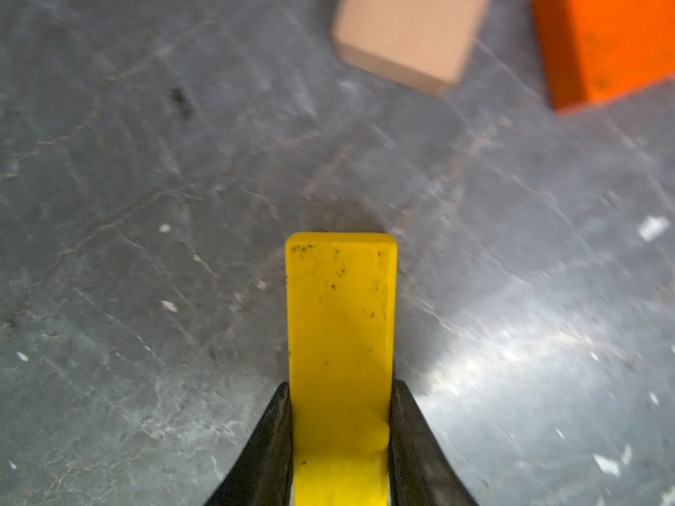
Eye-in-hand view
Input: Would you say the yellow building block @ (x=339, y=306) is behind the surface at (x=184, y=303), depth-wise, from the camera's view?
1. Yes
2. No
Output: 2
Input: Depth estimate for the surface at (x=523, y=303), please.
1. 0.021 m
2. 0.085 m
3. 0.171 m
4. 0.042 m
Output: 2
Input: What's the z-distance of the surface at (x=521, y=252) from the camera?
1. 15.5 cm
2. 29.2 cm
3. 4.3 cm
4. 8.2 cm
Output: 4
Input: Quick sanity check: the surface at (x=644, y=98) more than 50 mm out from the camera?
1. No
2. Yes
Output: 2
